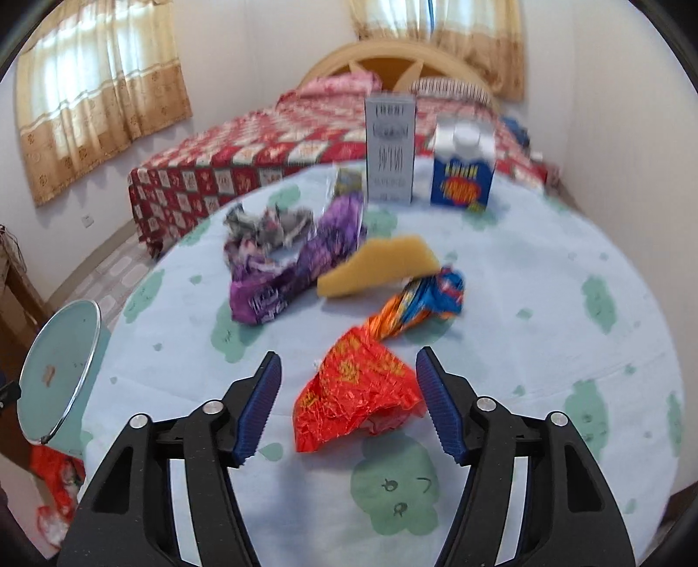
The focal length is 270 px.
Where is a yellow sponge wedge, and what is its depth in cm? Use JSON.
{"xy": [384, 261], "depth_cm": 18.0}
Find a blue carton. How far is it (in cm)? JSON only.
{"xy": [463, 144], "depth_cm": 24.3}
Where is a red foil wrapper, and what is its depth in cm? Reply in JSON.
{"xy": [362, 384], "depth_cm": 12.7}
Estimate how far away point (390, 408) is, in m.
0.12
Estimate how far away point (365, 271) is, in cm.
18.7
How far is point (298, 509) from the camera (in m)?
0.10
